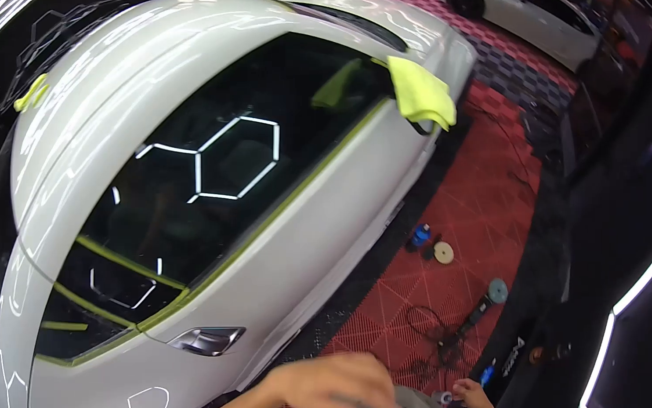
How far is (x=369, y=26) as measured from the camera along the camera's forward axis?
1124mm

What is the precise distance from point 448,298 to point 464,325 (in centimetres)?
19.6

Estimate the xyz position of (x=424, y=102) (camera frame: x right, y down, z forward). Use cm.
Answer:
(25.6, -25.8, 62.2)

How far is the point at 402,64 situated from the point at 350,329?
1264 millimetres

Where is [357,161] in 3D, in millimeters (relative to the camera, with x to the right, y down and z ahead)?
(90, -121, 754)

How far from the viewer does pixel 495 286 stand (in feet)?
4.03

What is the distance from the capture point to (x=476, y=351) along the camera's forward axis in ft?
3.96

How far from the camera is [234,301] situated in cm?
59.8

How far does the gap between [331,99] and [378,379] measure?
78.6 centimetres

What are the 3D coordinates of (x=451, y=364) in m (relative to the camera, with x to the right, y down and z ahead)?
(0.716, 0.863, 1.173)

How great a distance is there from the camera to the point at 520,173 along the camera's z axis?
1850 millimetres

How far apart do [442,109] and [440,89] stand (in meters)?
0.08

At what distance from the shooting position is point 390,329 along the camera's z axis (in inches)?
51.62

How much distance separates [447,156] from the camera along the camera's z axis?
6.142 ft

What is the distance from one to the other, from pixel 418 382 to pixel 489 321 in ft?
1.77

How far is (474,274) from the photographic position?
144.0 cm

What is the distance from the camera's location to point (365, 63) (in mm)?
768

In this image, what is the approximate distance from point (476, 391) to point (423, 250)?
1.10m
